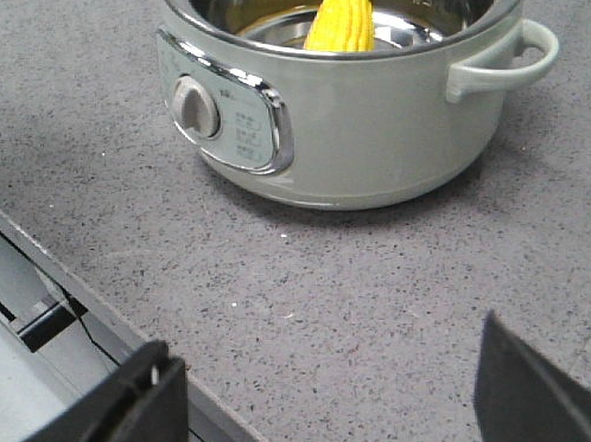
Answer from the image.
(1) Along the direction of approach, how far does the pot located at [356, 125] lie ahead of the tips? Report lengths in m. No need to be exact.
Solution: Roughly 0.23 meters.
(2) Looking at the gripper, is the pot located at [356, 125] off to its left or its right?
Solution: I'm going with right.
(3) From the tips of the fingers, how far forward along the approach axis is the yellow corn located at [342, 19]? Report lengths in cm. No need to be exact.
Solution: Around 34 centimeters forward.
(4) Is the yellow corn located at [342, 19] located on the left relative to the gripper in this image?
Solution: No.
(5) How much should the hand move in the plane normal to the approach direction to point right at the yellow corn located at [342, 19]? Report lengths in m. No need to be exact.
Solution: It's 0.01 meters right and 0.06 meters up in the gripper's frame.
